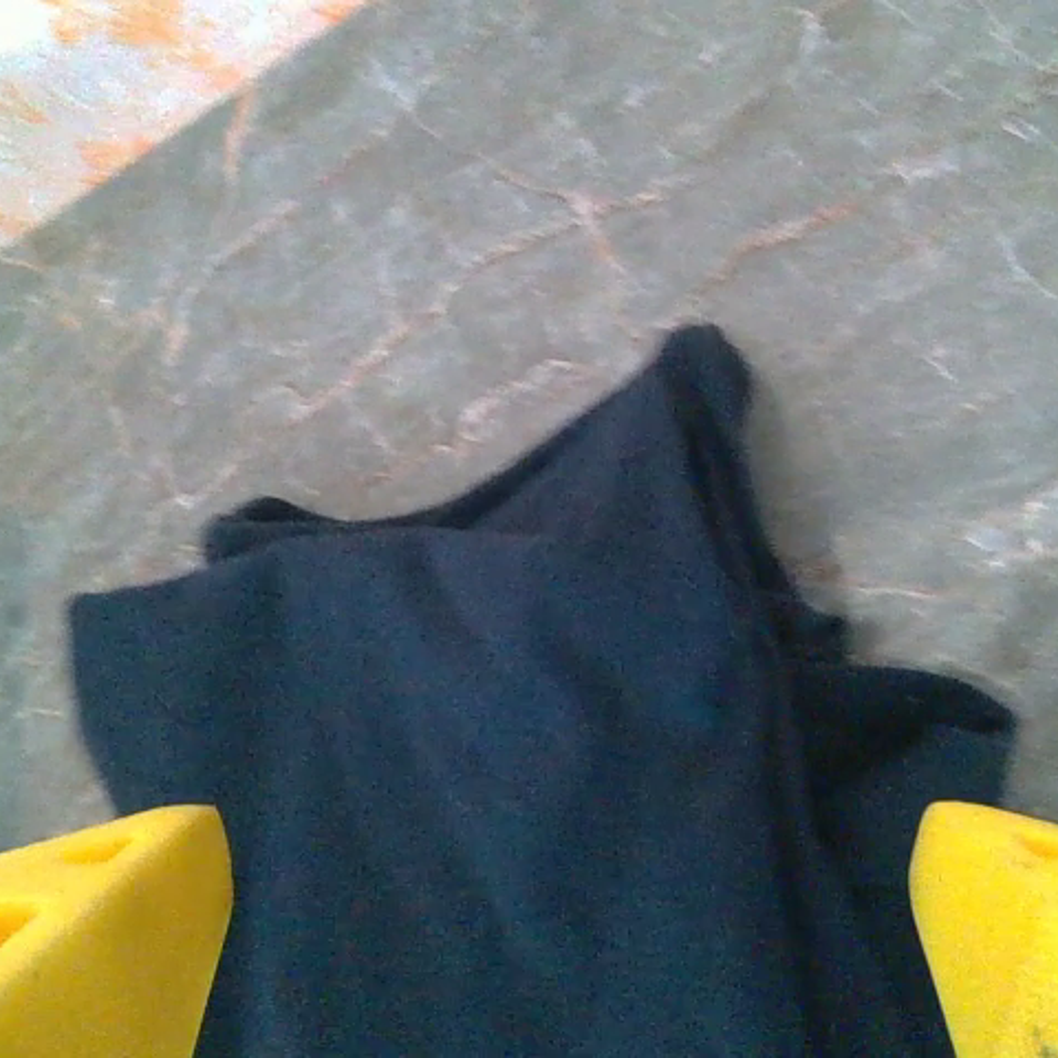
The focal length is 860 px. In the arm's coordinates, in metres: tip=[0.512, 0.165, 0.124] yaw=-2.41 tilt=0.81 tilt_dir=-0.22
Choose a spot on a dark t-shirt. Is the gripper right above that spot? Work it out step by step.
Dark t-shirt: pixel (560, 787)
Where the gripper would land: (766, 783)
Error right in the picture: about -0.035 m
Error up in the picture: about -0.001 m
Picture right, in the arm's axes = (cos(yaw), sin(yaw)) = (cos(-2.41), sin(-2.41)) = (-0.744, -0.668)
Picture up, in the arm's axes = (-sin(yaw), cos(yaw)) = (0.668, -0.744)
Move = error right * picture right + error up * picture up = -0.035 * (-0.744, -0.668) + (-0.001) * (0.668, -0.744) = (0.025, 0.024) m
New position = tip + move = (0.512, 0.165) + (0.025, 0.024) = (0.537, 0.189) m
Length of the move = sqrt(0.025^2 + 0.024^2) = 0.035 m
Lined up (within 0.02 m)? 0.035 >= 0.02, so no
